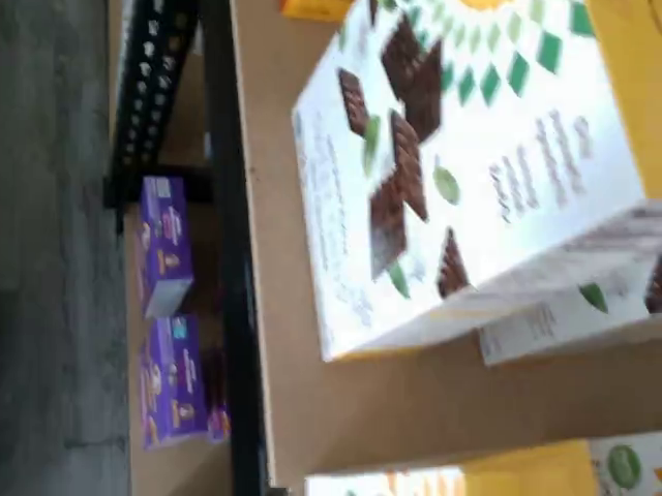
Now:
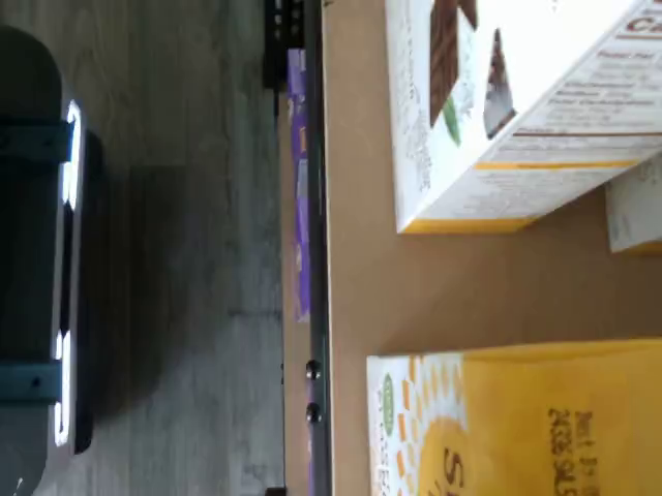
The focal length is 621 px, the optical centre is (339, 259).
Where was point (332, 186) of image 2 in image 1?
[268, 323]
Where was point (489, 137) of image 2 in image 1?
[442, 298]
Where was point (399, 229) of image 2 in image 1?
[327, 358]
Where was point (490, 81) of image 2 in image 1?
[444, 260]
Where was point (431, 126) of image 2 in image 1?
[373, 280]
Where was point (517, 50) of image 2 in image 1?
[469, 244]
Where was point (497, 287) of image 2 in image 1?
[406, 402]
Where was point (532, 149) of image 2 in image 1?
[467, 304]
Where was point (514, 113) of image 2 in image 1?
[467, 284]
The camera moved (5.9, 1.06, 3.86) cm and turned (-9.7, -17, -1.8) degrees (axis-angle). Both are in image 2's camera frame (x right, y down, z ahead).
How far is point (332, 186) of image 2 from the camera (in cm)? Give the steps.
Same point in image 1: (268, 323)
Lens distortion: small
Without the rotation = (268, 323) rotated by (9.7, 17, 1.8) degrees = (454, 218)
Parallax in x = 454 - 332 = 122 px
Pixels from centre = 454 - 339 = 115 px
Depth = (focal length · move right - pixels from centre · move ahead) / parallax = (621 · 5.9 - 115 · 3.86) / 122 = (3663.9 - 443.9) / 122 = 3220 / 122 = 26.4 cm
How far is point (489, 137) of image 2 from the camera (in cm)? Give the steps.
Same point in image 1: (442, 298)
Lens distortion: small
Without the rotation = (442, 298) rotated by (9.7, 17, 1.8) degrees = (649, 197)
Parallax in x = 649 - 489 = 160 px
Pixels from centre = 649 - 339 = 310 px
Depth = (focal length · move right - pixels from centre · move ahead) / parallax = (621 · 5.9 - 310 · 3.86) / 160 = (3663.9 - 1196.6) / 160 = 2467.3 / 160 = 15.4 cm
